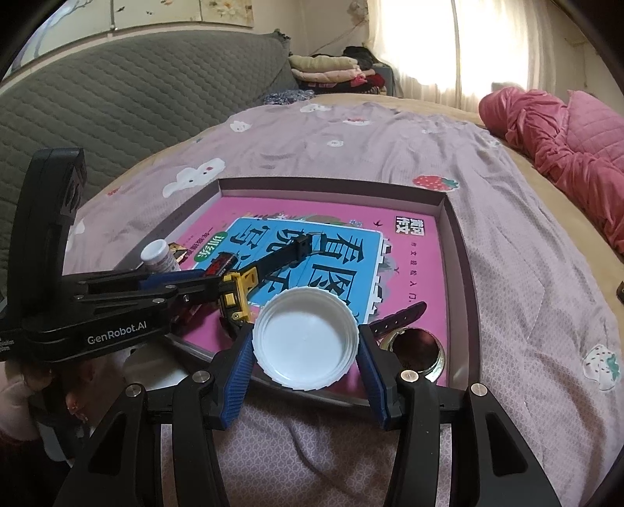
When point [496, 337] and point [302, 255] are compared by distance to the camera, the closer is point [496, 337].
The camera is separated from point [416, 199] by twenty-four centimetres.
When point [370, 68] and point [383, 170] are compared by camera distance, the farther is point [370, 68].
From where the picture was taken, point [213, 72] is about seventy-nine centimetres away.
Point [454, 115] is at a depth of eighty-one centimetres.
Going straight from point [383, 170] to point [302, 255] covers twenty-three centimetres.
The straight-line distance between point [213, 72] and point [416, 199] is one hundred fifteen centimetres.
